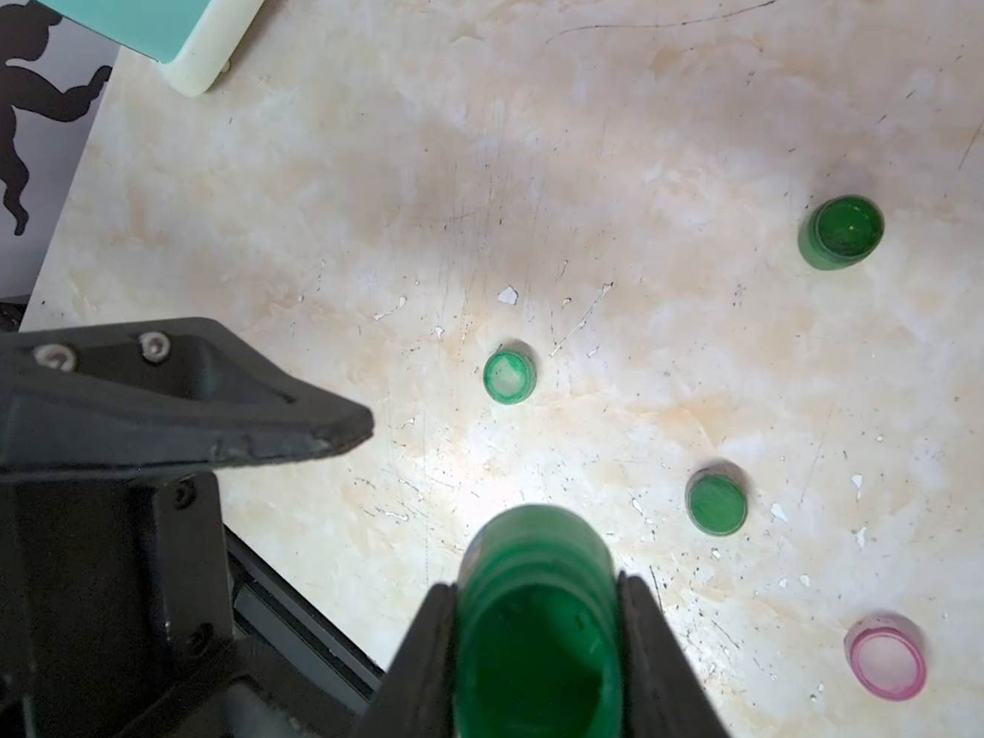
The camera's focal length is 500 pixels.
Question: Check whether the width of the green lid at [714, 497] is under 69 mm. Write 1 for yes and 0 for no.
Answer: 1

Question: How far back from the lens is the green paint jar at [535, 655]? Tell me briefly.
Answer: Close to 75 mm.

